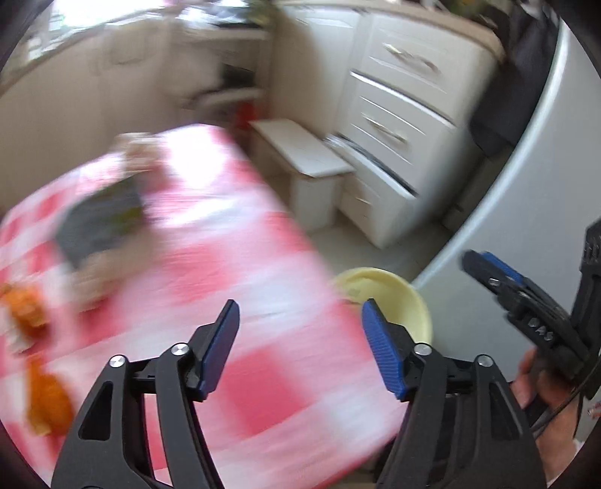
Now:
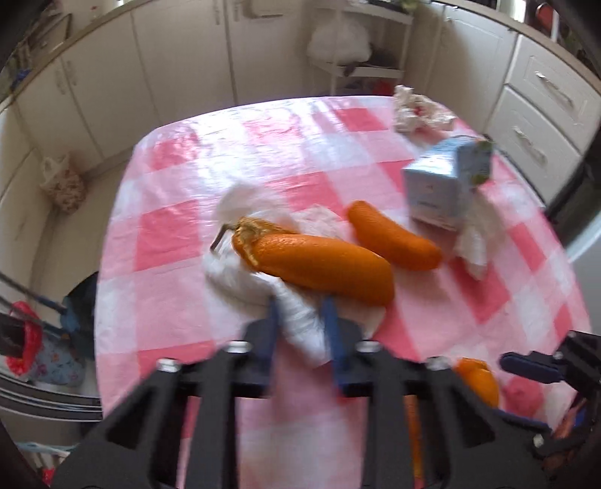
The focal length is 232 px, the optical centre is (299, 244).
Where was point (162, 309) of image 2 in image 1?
out of view
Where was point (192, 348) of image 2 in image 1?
out of view
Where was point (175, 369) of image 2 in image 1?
on the gripper
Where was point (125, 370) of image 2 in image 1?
out of view
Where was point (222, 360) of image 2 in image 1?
on the gripper
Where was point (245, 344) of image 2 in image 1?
on the gripper
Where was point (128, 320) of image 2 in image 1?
out of view
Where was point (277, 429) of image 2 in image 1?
out of view
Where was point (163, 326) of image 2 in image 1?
out of view
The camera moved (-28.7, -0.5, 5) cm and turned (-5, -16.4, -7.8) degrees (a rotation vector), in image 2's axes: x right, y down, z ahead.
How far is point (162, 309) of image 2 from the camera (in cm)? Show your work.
In image 1: out of view, so can't triangulate
Depth ~ 12.5 cm
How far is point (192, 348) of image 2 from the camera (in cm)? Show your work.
In image 1: out of view, so can't triangulate
Depth ~ 11.4 cm
